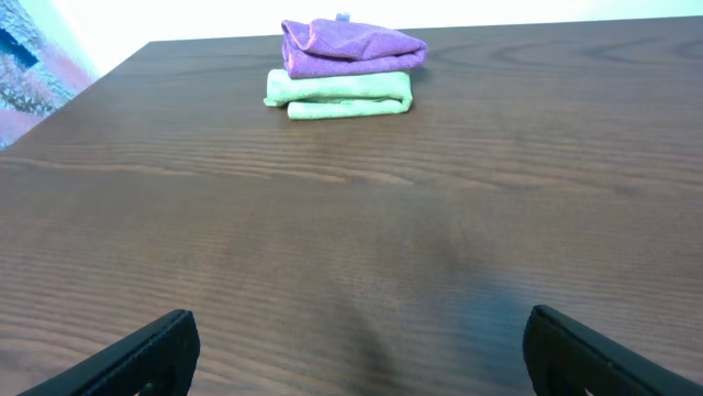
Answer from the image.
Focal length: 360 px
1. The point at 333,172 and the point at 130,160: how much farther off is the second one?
Approx. 5.6 cm.
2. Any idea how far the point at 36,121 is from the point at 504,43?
Approx. 86.5 cm.
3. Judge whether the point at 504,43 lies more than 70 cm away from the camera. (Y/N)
N.
